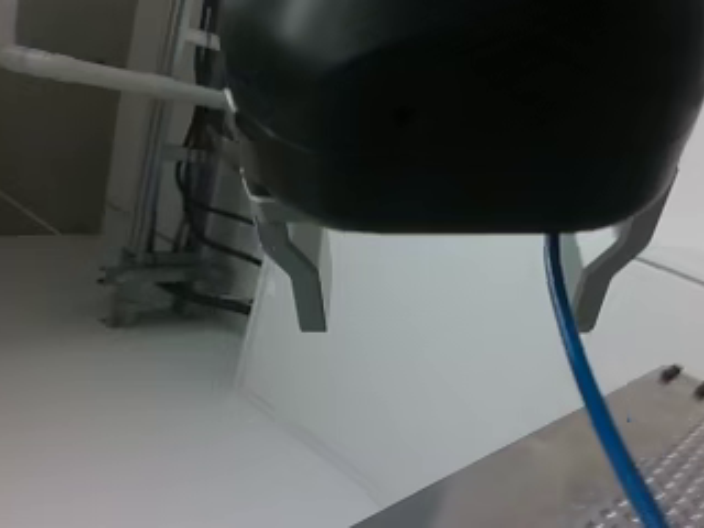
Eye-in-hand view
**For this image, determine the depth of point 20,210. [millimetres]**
2304 millimetres

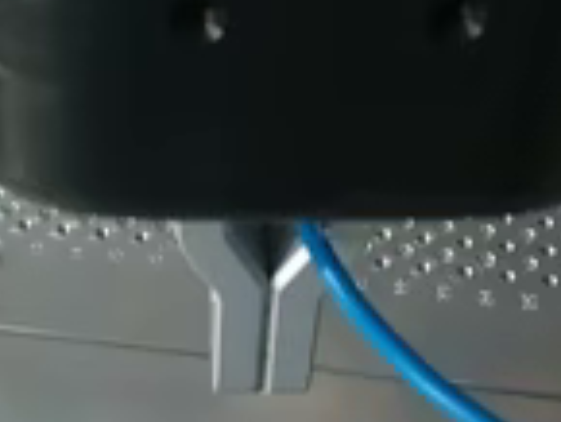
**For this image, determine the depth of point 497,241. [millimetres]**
599 millimetres

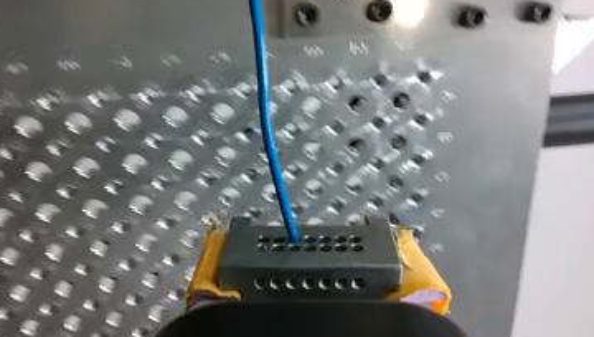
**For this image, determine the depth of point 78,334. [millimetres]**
246 millimetres

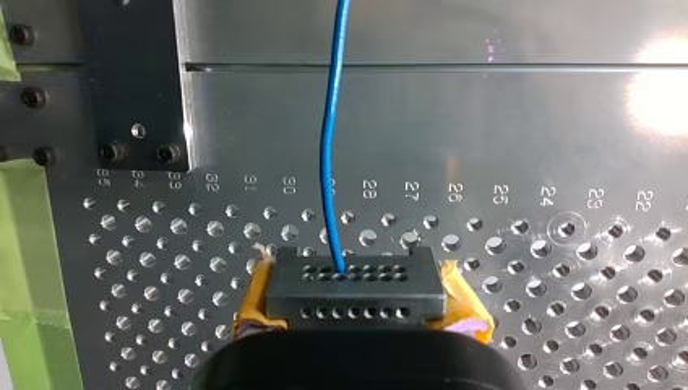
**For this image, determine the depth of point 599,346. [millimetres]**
236 millimetres

